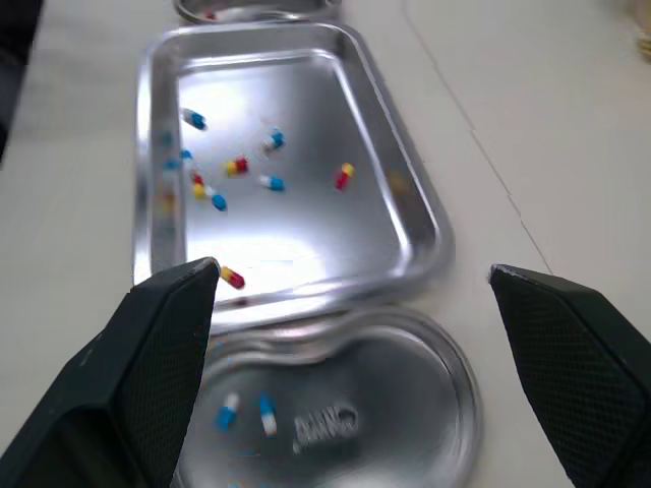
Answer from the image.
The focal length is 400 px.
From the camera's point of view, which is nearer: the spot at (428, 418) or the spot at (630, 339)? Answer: The spot at (630, 339) is closer to the camera.
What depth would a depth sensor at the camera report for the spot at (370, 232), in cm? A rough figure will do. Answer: Estimated at 29 cm.
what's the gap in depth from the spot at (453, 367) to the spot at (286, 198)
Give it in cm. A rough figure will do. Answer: About 7 cm.
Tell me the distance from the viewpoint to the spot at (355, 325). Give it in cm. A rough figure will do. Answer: It's roughly 25 cm from the lens.
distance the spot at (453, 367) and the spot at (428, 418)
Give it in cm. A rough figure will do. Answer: My estimate is 3 cm.
